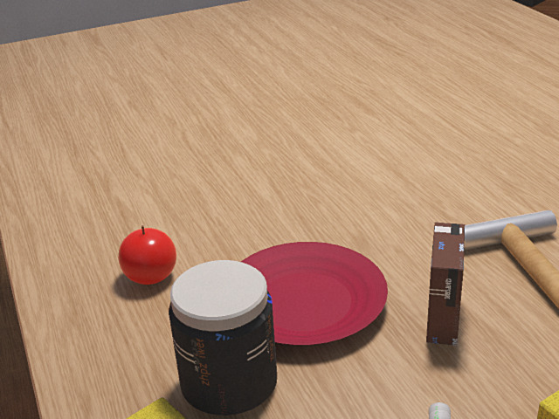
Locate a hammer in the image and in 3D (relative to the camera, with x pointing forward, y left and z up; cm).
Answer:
[521, 245], at (85.2, -25.6, -3.8)

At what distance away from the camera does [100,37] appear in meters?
1.535

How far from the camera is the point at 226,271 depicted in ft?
2.272

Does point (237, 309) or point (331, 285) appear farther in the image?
point (331, 285)

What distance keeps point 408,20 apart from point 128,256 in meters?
0.902

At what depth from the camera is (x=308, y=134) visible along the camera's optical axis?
45.15 inches

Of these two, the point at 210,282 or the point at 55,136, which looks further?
the point at 55,136

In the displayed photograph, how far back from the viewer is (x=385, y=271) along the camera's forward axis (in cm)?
86.5

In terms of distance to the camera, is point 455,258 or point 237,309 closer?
point 237,309

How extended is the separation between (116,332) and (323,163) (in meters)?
0.395

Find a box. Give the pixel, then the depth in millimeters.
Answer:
[445, 283], 724 millimeters

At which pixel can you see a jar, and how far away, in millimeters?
[224, 337], 648 millimeters

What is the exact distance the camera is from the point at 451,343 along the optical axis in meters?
0.760

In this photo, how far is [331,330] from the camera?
77.3 cm

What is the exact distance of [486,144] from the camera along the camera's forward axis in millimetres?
1096

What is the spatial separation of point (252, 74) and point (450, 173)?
0.445 metres

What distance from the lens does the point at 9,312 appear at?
216.6cm

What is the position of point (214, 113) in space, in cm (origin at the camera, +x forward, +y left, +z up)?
(122.5, 9.9, 14.7)

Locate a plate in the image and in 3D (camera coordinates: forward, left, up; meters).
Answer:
(320, 291), at (0.835, -0.042, -0.085)

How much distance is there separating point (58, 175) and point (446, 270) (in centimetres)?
58.6

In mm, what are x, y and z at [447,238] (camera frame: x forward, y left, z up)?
(754, -158, -27)
